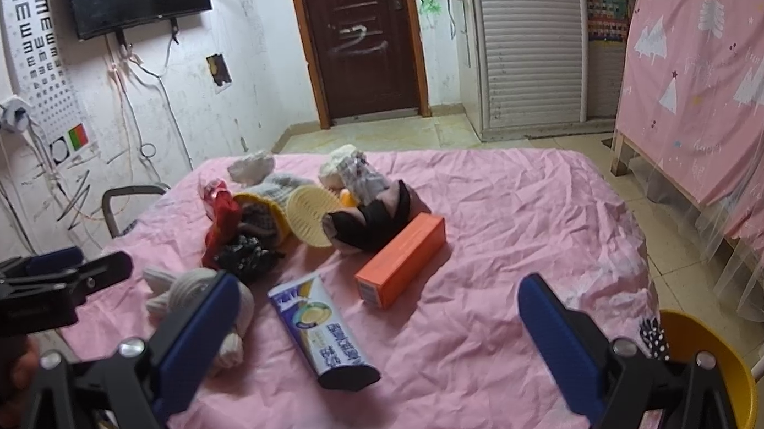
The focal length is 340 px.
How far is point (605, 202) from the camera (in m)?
0.27
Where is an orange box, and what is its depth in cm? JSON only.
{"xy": [389, 271], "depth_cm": 22.5}
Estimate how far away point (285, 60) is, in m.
2.48
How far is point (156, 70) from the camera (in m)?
1.18
